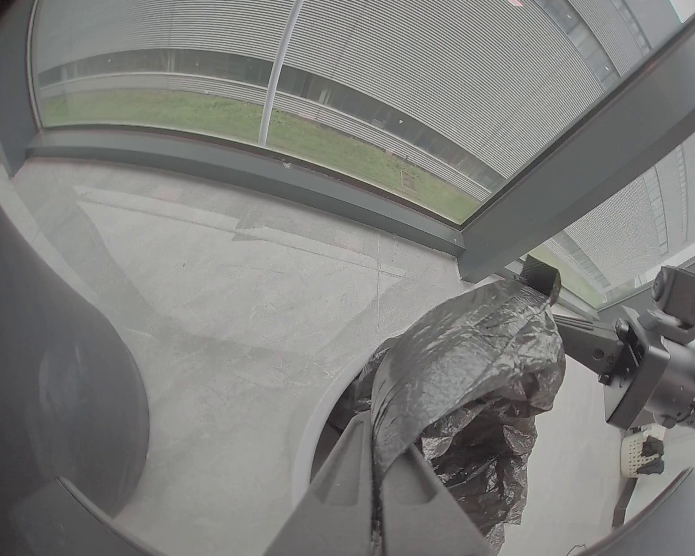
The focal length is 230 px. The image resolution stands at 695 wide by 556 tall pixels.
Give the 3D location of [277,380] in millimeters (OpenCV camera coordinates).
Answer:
(-113, 158, 336)

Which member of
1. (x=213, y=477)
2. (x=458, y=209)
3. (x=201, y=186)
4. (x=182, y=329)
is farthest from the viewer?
(x=458, y=209)

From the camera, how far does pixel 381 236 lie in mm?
570

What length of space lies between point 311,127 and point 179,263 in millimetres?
376

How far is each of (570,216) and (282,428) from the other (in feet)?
2.232

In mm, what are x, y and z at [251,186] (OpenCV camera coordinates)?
(-217, -205, 485)

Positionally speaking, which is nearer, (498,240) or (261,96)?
(261,96)

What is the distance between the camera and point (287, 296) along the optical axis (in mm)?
410

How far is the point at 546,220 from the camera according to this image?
382mm

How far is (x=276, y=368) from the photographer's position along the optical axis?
0.344m

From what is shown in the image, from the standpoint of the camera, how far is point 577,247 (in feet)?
2.264

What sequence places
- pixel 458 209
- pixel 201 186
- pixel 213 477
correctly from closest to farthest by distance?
1. pixel 213 477
2. pixel 201 186
3. pixel 458 209

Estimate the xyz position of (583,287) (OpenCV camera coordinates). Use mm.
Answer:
(1284, 23, 875)

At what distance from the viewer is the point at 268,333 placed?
1.206ft

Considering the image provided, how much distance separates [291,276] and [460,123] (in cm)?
47.0

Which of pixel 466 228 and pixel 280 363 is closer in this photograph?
pixel 280 363

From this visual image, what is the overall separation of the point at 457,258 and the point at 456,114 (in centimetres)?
39.6

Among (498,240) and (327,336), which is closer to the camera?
(327,336)

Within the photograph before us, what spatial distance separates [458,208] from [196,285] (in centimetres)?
65.6

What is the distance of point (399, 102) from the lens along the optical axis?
0.387 meters

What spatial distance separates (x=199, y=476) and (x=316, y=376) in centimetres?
24.1

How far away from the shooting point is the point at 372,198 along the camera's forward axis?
22.00 inches

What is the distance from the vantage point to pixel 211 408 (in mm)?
281
